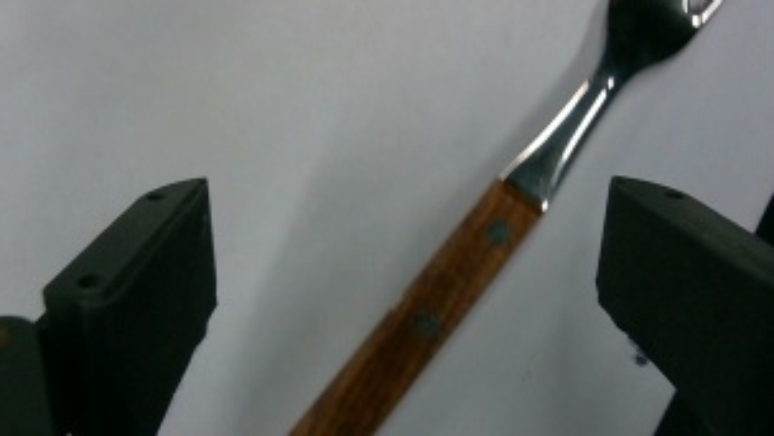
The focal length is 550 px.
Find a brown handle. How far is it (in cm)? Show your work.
Position in the image: (347, 414)
Edges: (380, 327), (426, 363)
Apparent span = √((426 - 380)² + (363 - 327)²) = 58 px
True span ≈ 1.5 cm
Distance from the camera = focal length × true span / apparent span = 550 × 1.5 / 58 = 14.2 cm
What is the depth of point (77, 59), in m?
0.141
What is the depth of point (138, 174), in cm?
14.1
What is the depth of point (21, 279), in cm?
14.1
